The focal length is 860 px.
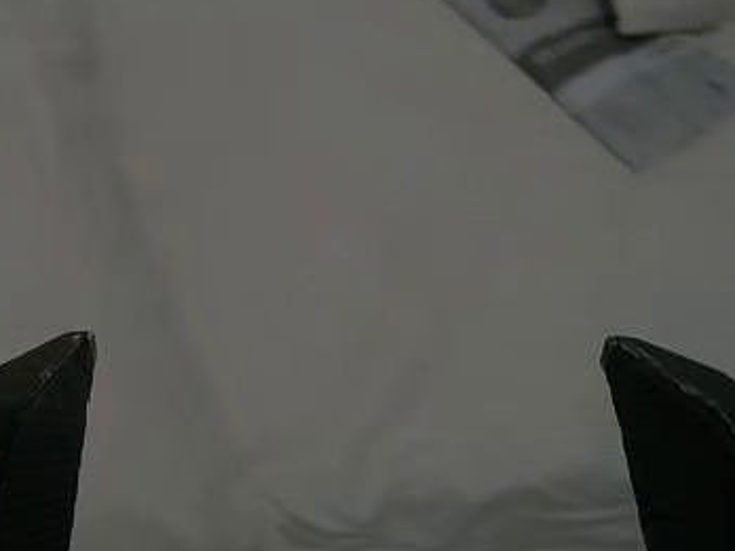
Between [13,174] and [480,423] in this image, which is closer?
[13,174]

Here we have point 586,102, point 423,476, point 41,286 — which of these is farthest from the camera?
point 586,102

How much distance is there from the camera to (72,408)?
10.0cm

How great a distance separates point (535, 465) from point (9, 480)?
0.357m

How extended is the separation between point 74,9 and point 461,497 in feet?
0.902

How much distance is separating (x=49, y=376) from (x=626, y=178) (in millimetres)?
482

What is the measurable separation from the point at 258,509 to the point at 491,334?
0.166 metres

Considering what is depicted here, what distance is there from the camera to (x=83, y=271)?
0.286 meters

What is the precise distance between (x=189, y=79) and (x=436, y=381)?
0.210m

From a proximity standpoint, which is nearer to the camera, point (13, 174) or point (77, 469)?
point (77, 469)

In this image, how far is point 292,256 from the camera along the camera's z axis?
1.398 feet

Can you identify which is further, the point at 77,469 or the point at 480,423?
the point at 480,423

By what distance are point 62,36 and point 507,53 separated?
316 mm

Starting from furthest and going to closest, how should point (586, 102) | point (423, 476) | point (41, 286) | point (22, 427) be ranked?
point (586, 102)
point (423, 476)
point (41, 286)
point (22, 427)

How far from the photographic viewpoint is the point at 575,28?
59.7 cm

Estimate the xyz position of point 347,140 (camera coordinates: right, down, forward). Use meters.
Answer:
(-0.012, -0.076, 0.480)

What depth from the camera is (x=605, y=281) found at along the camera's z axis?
48.1 cm

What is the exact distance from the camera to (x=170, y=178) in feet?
1.397

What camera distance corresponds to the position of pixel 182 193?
0.424 metres

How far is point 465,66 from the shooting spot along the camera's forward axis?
0.547 metres

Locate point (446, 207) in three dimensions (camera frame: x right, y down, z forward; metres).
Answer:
(0.042, -0.037, 0.478)

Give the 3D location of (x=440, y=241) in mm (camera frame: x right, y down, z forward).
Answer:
(38, -18, 463)

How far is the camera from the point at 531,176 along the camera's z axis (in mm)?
512
